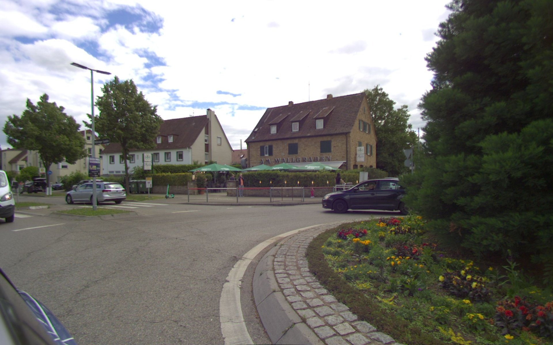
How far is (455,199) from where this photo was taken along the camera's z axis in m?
4.28

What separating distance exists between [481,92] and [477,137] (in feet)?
2.54

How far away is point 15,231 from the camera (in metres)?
8.42

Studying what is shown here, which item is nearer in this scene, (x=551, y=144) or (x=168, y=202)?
(x=551, y=144)

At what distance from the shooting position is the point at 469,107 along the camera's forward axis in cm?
423

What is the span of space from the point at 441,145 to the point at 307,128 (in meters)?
31.9

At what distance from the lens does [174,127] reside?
48.5 m

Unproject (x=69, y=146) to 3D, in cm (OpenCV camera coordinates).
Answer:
(-2411, -290, 3415)

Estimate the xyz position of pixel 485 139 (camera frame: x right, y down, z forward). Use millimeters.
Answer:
(2924, -424, 3939)

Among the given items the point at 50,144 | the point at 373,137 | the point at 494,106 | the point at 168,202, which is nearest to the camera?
the point at 494,106

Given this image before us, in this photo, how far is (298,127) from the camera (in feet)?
121

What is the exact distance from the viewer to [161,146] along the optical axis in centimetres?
4543

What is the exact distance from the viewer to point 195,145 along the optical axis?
4313 centimetres

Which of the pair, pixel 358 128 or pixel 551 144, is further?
pixel 358 128

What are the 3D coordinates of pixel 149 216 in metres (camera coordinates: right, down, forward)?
(-5.24, 1.85, 12.24)

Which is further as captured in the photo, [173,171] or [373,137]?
[373,137]

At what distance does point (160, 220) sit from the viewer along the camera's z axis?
10567 millimetres

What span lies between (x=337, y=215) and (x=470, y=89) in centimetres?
746

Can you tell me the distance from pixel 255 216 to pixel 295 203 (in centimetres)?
607

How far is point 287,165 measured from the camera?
30840 millimetres

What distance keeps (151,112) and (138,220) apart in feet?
61.3

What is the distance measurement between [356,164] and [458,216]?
30190 millimetres

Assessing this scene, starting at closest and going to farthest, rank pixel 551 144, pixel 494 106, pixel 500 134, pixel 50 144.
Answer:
pixel 551 144, pixel 500 134, pixel 494 106, pixel 50 144
